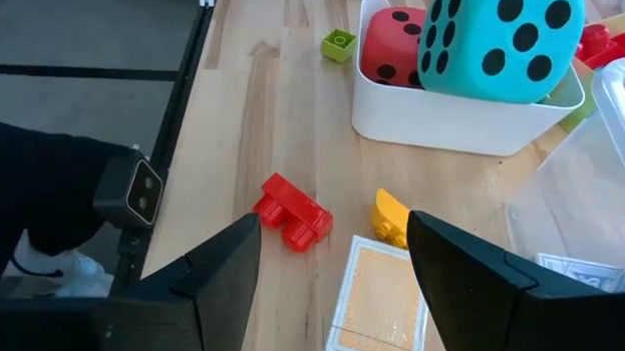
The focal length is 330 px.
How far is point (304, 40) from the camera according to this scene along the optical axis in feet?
1.374

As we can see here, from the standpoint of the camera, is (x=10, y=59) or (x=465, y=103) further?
(x=10, y=59)

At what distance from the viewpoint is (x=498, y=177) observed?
1.063ft

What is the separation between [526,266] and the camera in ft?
0.225

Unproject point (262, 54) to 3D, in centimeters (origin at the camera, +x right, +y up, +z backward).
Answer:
(-6.1, 14.8, -40.0)

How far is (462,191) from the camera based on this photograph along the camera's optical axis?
0.314m

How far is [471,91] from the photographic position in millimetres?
222

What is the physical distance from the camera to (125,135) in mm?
1332

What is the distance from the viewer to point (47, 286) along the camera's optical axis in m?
0.784

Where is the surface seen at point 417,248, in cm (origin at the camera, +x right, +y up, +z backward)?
(3.2, -2.2, -9.8)

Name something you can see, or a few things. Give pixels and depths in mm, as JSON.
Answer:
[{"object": "card pack", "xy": [377, 298], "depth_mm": 242}, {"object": "red block", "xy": [293, 211], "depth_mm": 259}, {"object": "yellow block", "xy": [391, 219], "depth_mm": 262}]

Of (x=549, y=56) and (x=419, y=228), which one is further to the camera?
(x=549, y=56)

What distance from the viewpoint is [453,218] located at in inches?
11.75

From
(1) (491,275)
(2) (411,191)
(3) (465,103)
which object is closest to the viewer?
(1) (491,275)

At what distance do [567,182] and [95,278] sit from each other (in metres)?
1.024

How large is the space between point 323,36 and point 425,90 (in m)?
0.211

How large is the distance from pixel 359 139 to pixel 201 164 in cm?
16.0

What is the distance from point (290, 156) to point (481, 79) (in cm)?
17.8
